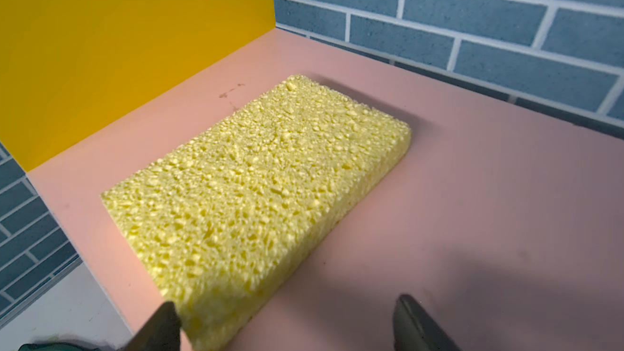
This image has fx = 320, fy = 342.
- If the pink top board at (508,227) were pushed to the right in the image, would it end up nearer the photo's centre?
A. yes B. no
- B
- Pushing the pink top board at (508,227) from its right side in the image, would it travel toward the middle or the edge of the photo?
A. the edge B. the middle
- B
